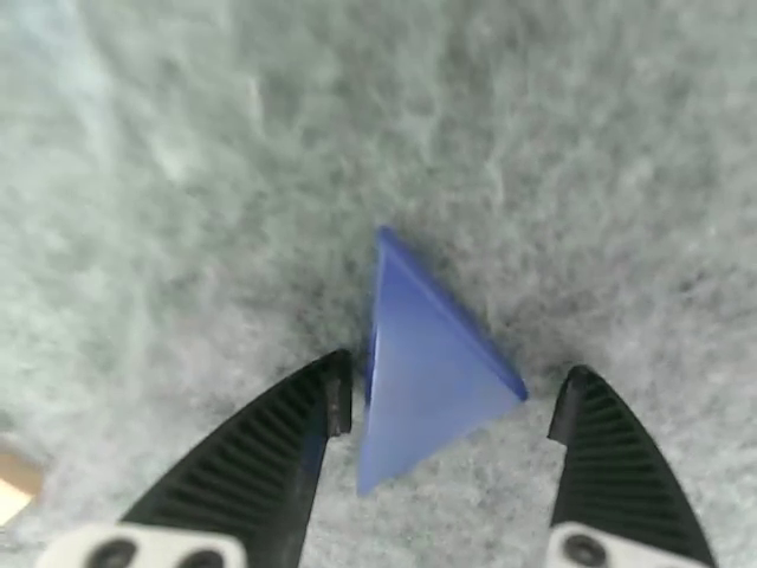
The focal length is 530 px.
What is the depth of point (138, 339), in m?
0.12
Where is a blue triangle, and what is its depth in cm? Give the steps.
Position in the image: (426, 360)
Opposite edges: (367, 359), (514, 370)
Span in pixels = √((514 - 367)² + (370 - 359)²) = 147 px
True span ≈ 3.2 cm
Depth = focal length × true span / span in pixels = 530 × 3.2 / 147 = 11.5 cm
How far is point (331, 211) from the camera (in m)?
0.10
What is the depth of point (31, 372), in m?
0.13
